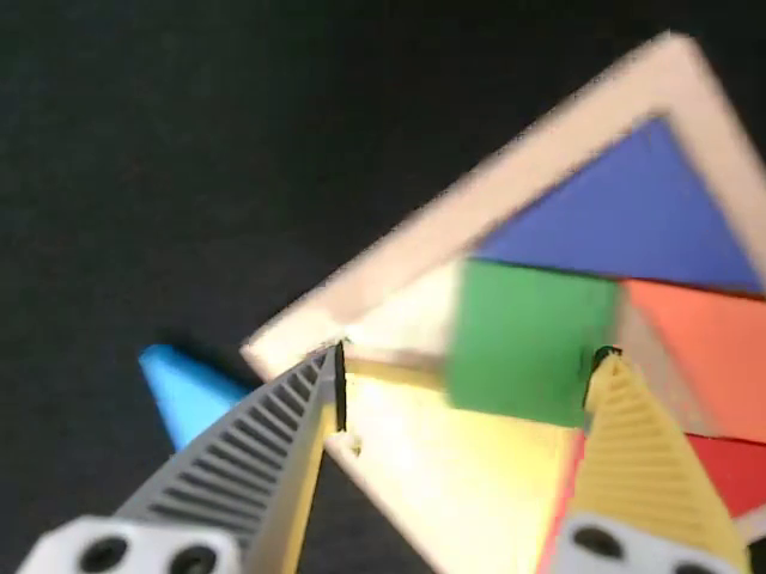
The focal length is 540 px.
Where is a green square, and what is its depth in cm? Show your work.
Location: (532, 340)
Edge pixels: (452, 329), (592, 353)
Apparent size = √((592 - 452)² + (353 - 329)²) = 142 px
Real size ≈ 3.4 cm
Distance from the camera = focal length × real size / apparent size = 540 × 3.4 / 142 = 12.9 cm
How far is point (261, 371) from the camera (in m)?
0.144
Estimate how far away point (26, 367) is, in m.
0.151
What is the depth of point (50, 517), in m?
0.167
